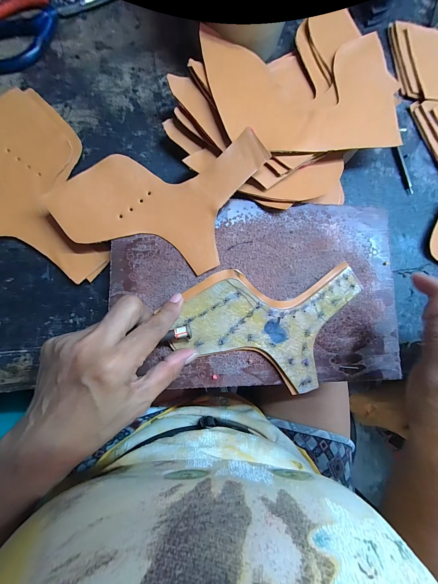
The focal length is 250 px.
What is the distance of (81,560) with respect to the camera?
0.389 ft

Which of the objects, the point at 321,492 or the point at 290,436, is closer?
the point at 321,492

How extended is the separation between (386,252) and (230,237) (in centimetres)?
16.7

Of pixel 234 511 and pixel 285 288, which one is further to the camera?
pixel 285 288

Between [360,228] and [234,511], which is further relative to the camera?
[360,228]

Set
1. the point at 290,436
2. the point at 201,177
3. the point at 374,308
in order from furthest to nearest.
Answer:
1. the point at 290,436
2. the point at 374,308
3. the point at 201,177

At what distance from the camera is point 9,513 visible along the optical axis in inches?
6.34

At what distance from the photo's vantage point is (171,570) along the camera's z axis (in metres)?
0.12

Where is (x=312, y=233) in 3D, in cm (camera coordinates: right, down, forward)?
(9.6, -6.0, 25.9)

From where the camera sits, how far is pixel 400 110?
1.054ft

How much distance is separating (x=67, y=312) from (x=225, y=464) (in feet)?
0.63

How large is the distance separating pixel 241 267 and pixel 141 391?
0.14 meters

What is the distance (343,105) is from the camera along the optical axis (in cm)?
27.0

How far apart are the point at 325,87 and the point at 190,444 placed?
0.39m

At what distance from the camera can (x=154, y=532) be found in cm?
12.9

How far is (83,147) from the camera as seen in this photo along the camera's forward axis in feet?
0.85

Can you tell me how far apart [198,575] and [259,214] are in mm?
253

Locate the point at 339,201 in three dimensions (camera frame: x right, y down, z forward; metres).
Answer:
(0.137, -0.102, 0.288)

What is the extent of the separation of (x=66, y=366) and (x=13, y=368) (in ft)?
0.35

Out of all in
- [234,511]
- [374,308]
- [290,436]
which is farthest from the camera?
[290,436]

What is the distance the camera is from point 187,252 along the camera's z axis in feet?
0.78

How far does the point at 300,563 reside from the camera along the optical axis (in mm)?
122

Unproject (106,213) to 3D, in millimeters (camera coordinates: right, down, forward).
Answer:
(-102, -71, 230)
